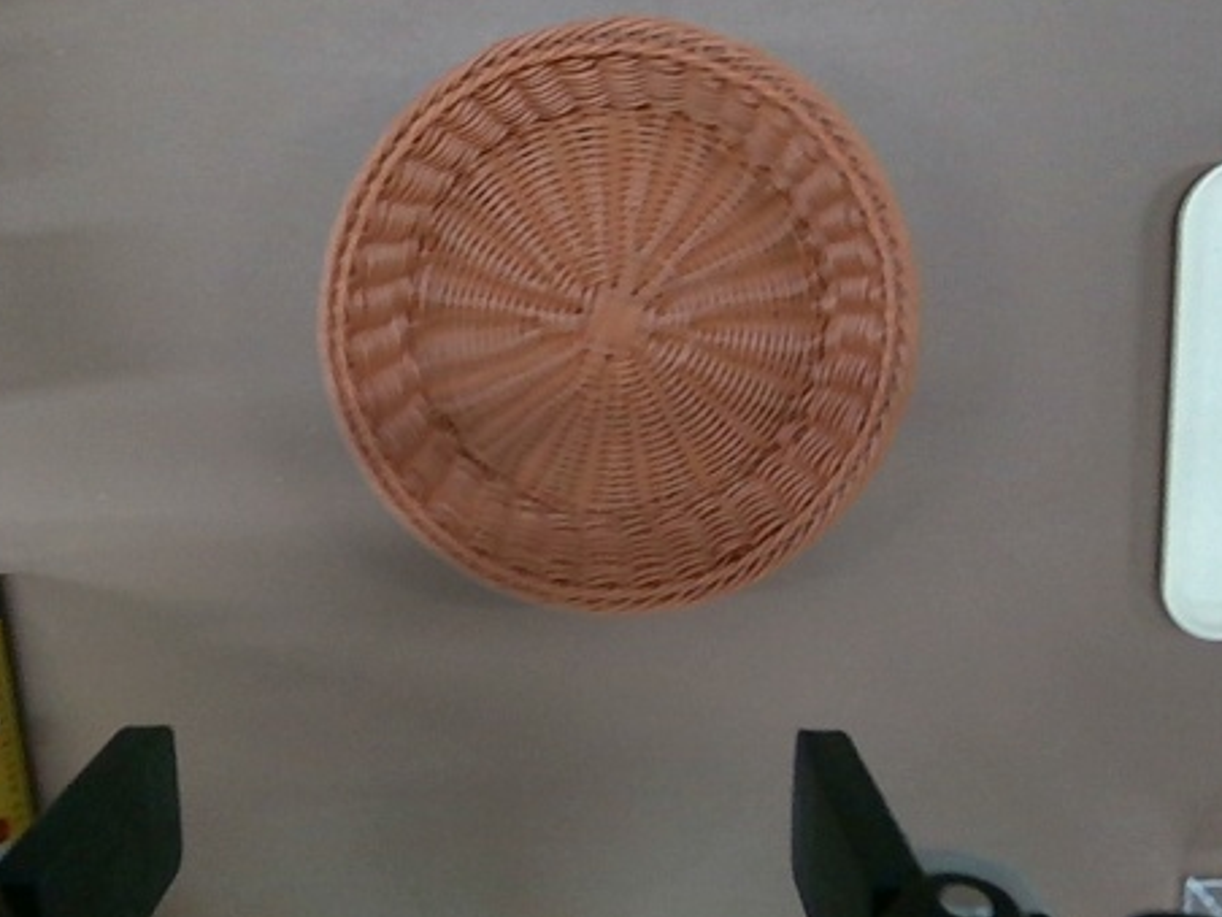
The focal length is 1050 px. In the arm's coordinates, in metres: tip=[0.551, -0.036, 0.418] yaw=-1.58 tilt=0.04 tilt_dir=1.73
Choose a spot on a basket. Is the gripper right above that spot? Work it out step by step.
Basket: pixel (623, 320)
Going straight down, the gripper lands at: (577, 375)
Gap right in the picture ≈ 0.025 m
Gap up in the picture ≈ 0.029 m
Picture right, in the arm's axes = (cos(yaw), sin(yaw)) = (cos(-1.58), sin(-1.58)) = (-0.009, -1.000)
Picture up, in the arm's axes = (-sin(yaw), cos(yaw)) = (1.000, -0.009)
Move = gap right · picture right + gap up · picture up = 0.025 · (-0.009, -1.000) + 0.029 · (1.000, -0.009) = (0.029, -0.025) m
Goal = tip + move = (0.551, -0.036) + (0.029, -0.025) = (0.580, -0.061) m
Length of the move = √(0.029² + (-0.025)²) = 0.038 m
Lined up (within 0.02 m)? 0.038 ≥ 0.02, so no
